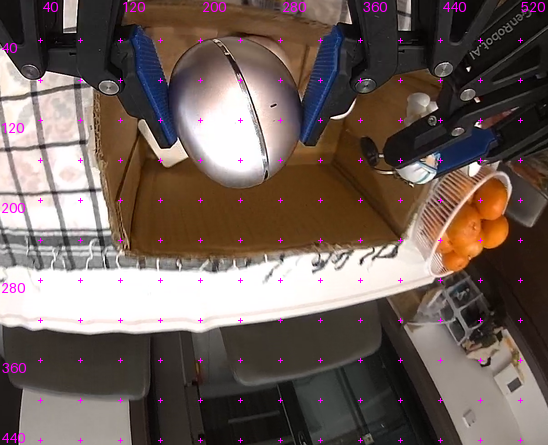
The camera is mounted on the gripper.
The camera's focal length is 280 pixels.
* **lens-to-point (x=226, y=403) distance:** 2.653 m
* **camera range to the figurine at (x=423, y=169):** 0.148 m
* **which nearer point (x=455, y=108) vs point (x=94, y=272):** point (x=455, y=108)
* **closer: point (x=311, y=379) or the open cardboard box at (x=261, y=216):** the open cardboard box at (x=261, y=216)
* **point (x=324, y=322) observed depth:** 0.587 m
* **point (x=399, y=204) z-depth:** 0.238 m
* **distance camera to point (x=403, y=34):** 0.065 m
